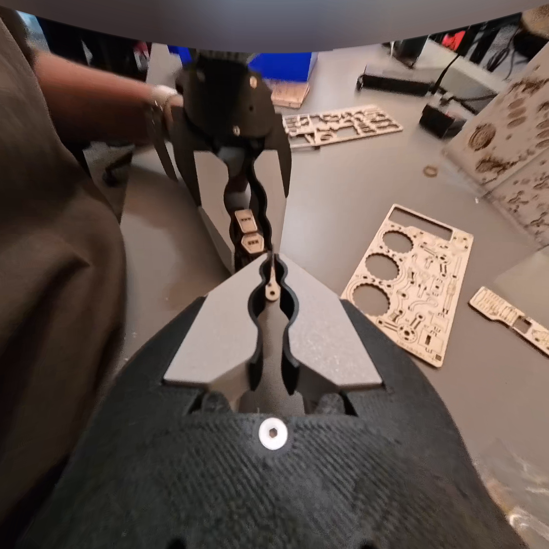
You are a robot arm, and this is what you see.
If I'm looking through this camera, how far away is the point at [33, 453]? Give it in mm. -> Somewhere near 120 millimetres.
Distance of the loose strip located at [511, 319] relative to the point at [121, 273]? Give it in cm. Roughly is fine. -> Roughly 35 centimetres.
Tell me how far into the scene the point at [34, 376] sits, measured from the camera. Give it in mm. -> 132 millimetres or so.
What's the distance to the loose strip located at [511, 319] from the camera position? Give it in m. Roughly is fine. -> 0.20 metres from the camera.
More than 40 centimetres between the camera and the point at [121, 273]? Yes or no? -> no
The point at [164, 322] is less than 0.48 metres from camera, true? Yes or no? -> yes
